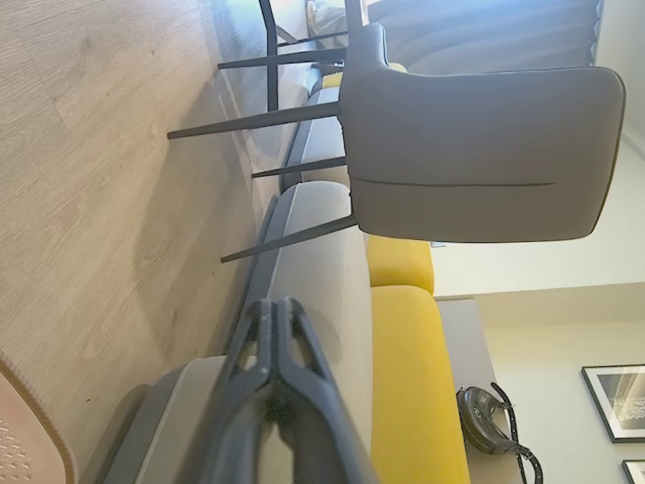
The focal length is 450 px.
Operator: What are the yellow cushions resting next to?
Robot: The yellow cushions are next to the light grey seat cushions of the sofa.
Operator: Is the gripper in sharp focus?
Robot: No, the gripper close to the camera looks somewhat soft and blurry.
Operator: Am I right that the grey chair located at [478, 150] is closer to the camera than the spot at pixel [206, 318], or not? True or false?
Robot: true
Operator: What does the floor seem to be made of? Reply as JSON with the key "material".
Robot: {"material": "wood or wood-look laminate"}
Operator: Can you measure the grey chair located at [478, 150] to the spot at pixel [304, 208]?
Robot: 0.83 m
